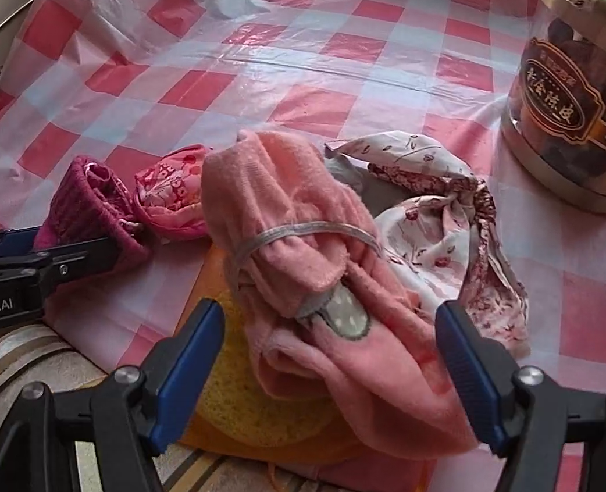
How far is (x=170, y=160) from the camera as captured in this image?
21.3 cm

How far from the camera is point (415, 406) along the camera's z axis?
10.3 cm

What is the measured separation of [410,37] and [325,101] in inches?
6.03

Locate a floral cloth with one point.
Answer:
(436, 221)

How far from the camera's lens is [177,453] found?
0.14m

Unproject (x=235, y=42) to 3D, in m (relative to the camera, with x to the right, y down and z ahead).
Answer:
(-0.075, -0.211, 0.329)

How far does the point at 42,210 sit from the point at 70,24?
21.6 centimetres

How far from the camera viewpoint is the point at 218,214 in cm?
12.6

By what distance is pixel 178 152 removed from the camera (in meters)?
0.22

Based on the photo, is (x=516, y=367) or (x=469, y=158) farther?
(x=469, y=158)

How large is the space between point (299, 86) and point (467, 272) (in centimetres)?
20.5

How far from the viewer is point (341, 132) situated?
0.806 feet

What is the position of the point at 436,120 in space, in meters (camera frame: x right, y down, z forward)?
(0.101, -0.095, 0.247)

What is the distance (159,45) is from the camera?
335mm

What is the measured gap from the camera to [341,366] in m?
0.11

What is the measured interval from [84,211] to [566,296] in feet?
0.90

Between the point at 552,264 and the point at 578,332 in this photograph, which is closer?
the point at 578,332

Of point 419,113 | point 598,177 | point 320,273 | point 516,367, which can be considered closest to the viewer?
point 516,367

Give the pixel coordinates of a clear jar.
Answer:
(605, 99)

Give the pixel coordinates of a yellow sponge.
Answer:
[232, 402]
